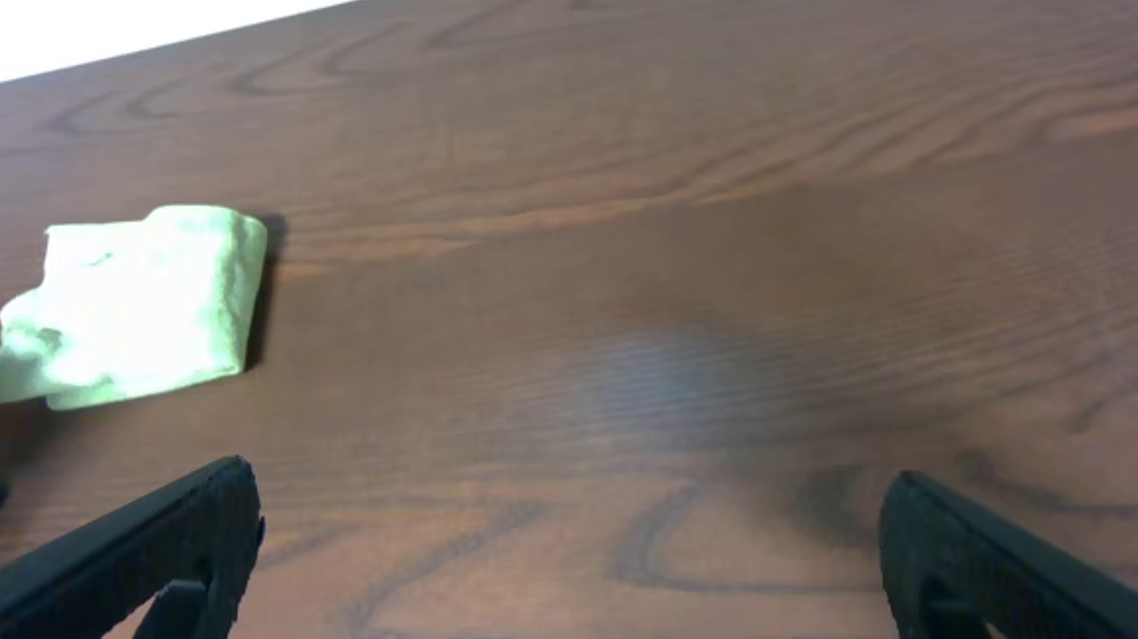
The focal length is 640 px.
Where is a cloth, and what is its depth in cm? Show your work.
Location: (127, 329)
Edge pixels: (3, 328), (258, 283)
Span in the image = √((258 − 3)² + (328 − 283)²) = 259 px
True span ≈ 16.9 cm
Distance from the camera = focal length × true span ÷ span in the image = 640 × 16.9 ÷ 259 = 41.8 cm
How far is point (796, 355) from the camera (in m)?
0.351
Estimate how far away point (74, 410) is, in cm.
42.3
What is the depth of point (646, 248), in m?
0.410
